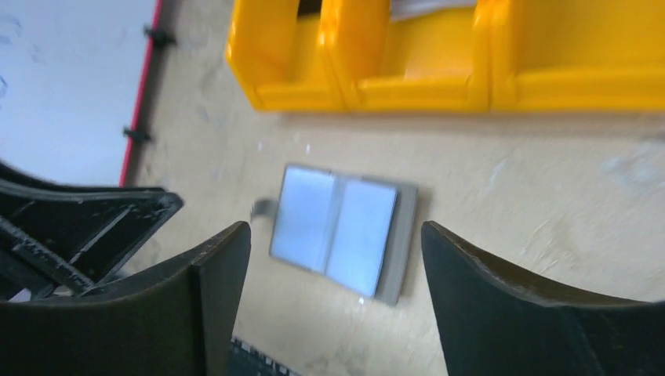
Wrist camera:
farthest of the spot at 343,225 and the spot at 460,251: spot at 343,225
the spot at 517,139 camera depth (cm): 26.0
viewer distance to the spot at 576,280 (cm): 23.3
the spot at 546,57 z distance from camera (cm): 25.1
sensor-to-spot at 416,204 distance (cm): 29.7
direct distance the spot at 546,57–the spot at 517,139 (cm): 6.3
